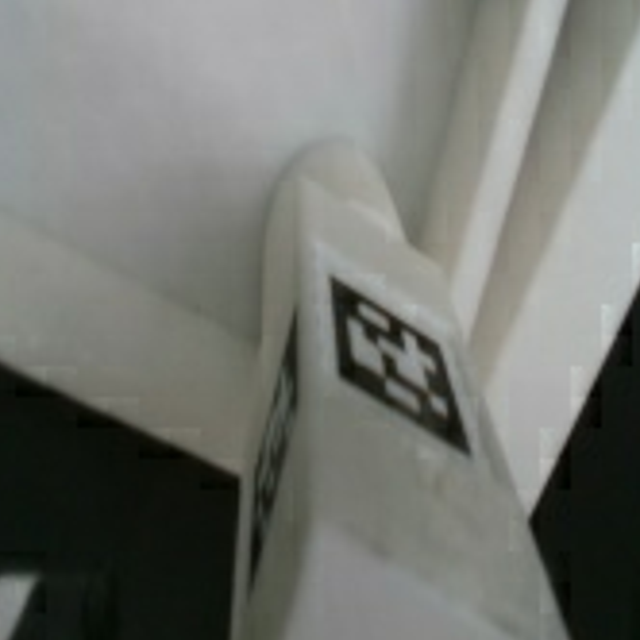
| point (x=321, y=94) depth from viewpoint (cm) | 14.3 |
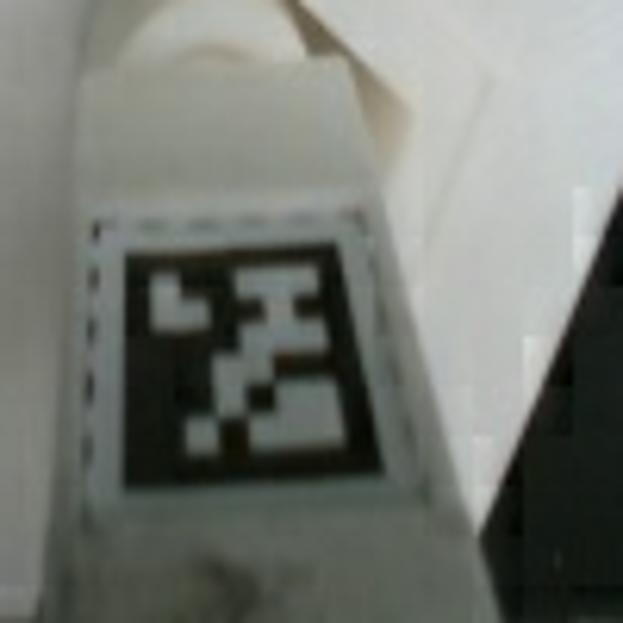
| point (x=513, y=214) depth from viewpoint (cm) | 13.3 |
